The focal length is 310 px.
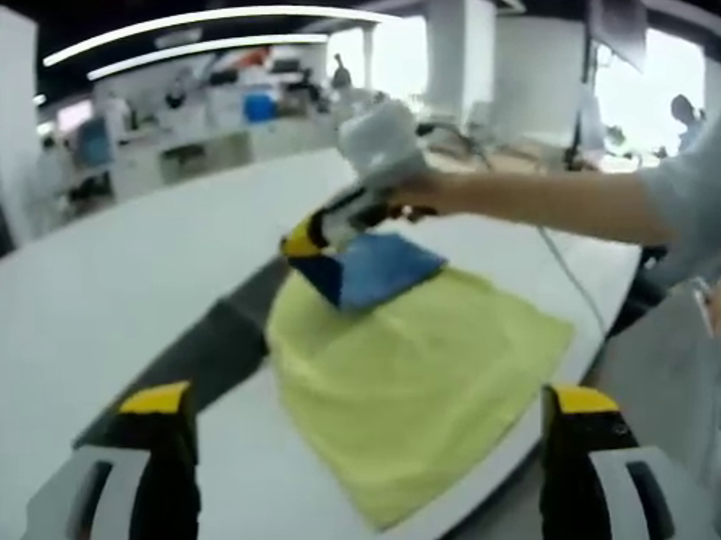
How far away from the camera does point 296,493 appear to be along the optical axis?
0.22 metres

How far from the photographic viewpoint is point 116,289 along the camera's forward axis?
45.2 centimetres

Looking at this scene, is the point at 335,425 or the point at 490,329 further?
the point at 490,329

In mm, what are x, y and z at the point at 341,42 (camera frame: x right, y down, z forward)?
(-435, -4902, 5314)

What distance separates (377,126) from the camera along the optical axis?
244mm

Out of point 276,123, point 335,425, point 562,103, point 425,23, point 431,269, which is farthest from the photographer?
point 425,23

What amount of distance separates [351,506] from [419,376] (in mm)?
167

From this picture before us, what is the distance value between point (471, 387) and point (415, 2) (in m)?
5.93

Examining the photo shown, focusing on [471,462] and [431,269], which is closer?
[471,462]

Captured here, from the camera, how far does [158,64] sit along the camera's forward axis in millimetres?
4089

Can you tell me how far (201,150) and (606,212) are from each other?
17.232 feet

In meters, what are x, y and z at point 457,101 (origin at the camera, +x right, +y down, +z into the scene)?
(1.405, -2.445, 3.841)

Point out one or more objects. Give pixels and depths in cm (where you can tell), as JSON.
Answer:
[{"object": "blue sleeve", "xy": [385, 269], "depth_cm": 50.3}, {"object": "black template", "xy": [205, 355], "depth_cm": 35.1}, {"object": "yellow garment", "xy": [421, 377], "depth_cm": 33.2}, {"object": "cable", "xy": [572, 276]}]

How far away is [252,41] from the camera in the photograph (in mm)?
4804

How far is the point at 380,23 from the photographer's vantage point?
4588 millimetres

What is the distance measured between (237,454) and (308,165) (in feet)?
3.15

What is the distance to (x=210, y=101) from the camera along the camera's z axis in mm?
1988

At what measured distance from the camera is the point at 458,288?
0.46 metres
